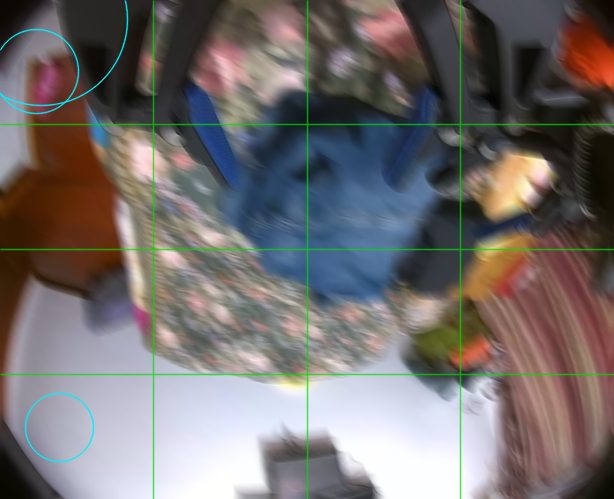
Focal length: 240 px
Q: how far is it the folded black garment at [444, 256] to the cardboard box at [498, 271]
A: It's about 612 millimeters.
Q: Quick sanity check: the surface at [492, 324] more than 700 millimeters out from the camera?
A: Yes
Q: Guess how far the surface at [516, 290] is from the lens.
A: Its depth is about 1301 millimeters.
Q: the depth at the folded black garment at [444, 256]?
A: I'd say 457 millimeters.
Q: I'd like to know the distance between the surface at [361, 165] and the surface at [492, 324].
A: It's about 1908 millimeters.
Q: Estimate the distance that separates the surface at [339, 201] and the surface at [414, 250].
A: approx 276 millimeters
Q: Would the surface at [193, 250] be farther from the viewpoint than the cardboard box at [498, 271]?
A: No
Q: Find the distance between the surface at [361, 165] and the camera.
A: 223 millimeters, roughly.
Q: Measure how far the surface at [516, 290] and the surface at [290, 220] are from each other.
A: Estimated: 1930 millimeters.
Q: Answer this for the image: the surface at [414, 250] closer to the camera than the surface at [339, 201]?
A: No
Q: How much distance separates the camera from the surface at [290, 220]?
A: I'd say 240 millimeters.
